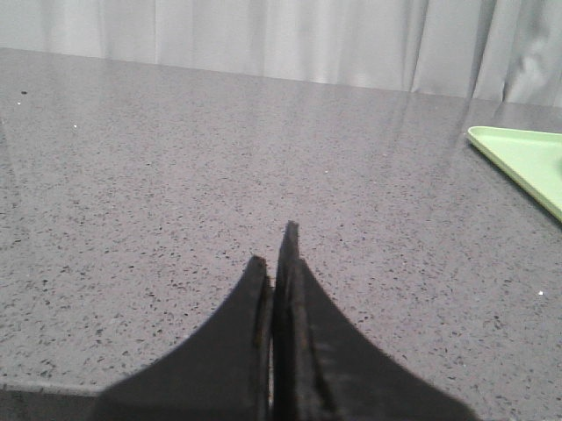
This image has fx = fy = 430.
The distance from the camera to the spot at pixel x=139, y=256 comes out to 25.2 centimetres.
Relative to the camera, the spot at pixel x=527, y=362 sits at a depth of 20.8 centimetres.
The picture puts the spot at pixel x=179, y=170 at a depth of 36.4 centimetres.
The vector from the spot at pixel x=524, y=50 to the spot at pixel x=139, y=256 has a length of 74.3 centimetres.
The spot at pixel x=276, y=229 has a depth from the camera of 29.5 centimetres.
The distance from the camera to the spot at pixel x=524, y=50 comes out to 73.4 centimetres.
